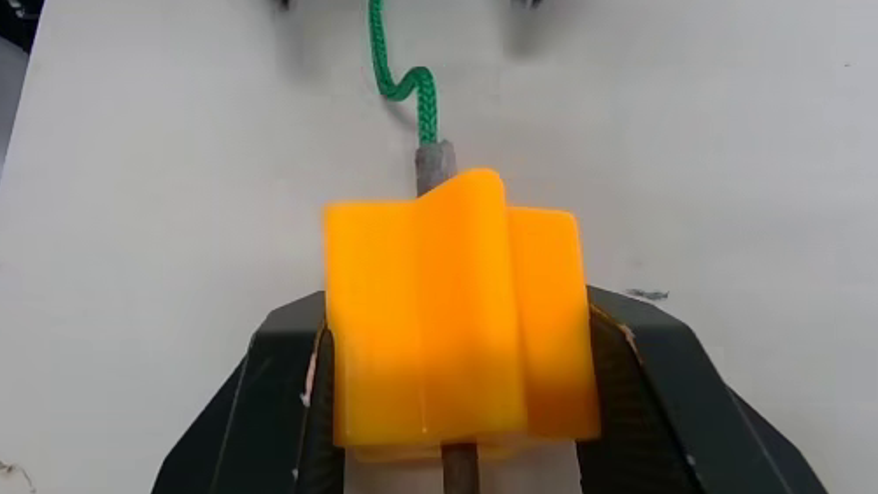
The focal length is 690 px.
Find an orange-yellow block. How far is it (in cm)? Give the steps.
Pixel: (454, 288)
Endpoints: (450, 180), (467, 441)
Apparent span = √((467 - 450)² + (441 - 180)²) = 262 px
Physical span ≈ 3.0 cm
Distance from the camera = focal length · physical span / apparent span = 690 · 3.0 / 262 = 7.9 cm
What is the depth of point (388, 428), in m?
0.077
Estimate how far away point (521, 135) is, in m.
0.118
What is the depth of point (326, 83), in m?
0.122
